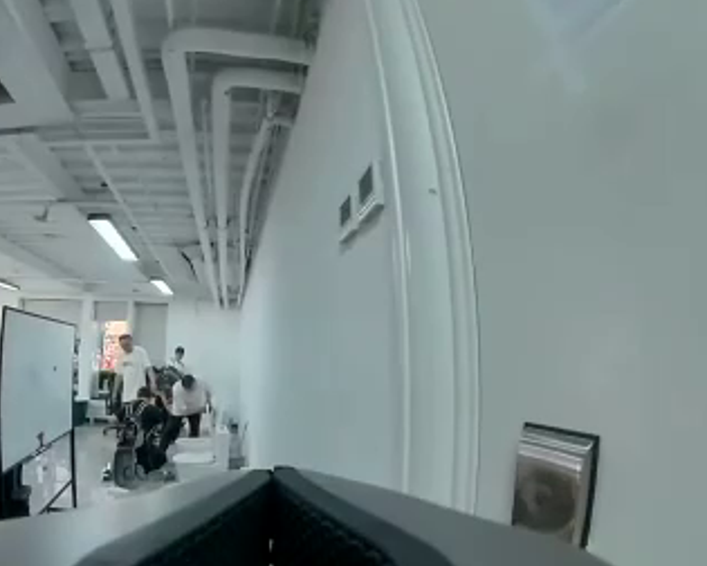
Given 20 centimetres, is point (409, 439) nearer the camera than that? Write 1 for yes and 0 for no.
0

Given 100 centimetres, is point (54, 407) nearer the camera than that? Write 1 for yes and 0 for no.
0

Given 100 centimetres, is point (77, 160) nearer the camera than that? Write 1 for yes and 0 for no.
0

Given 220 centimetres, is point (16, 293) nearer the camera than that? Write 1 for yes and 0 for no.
0

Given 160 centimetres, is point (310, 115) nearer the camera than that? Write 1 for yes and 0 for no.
1

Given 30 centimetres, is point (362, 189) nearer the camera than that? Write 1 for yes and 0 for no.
0

